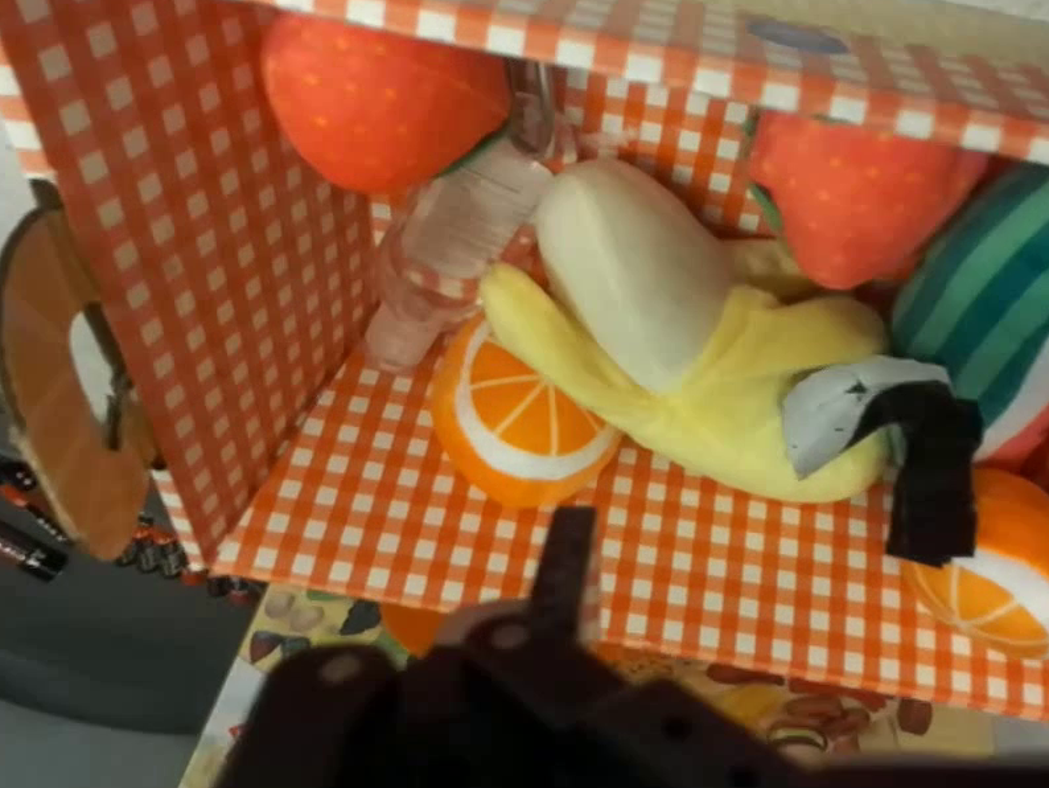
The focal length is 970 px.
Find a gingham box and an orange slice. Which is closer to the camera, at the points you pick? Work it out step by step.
Gingham box: pixel (147, 179), depth ≈ 19.7 cm
Orange slice: pixel (522, 409), depth ≈ 26.4 cm
Comparison: 19.7 < 26.4
Answer: gingham box
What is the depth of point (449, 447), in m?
0.271
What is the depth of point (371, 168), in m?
0.216
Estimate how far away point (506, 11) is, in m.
0.143
